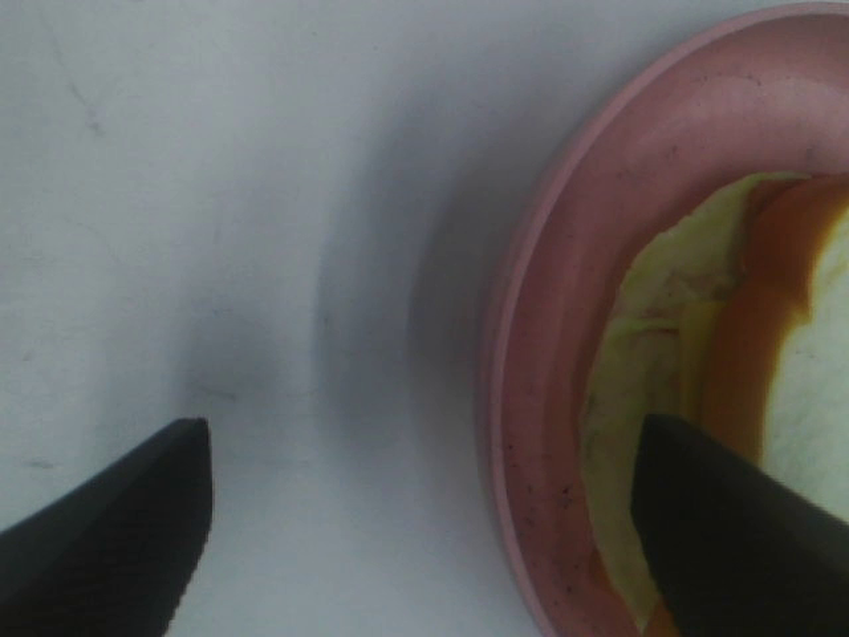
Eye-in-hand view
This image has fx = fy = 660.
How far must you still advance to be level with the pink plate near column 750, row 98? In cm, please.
9.5 centimeters

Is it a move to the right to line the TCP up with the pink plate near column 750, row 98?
Yes

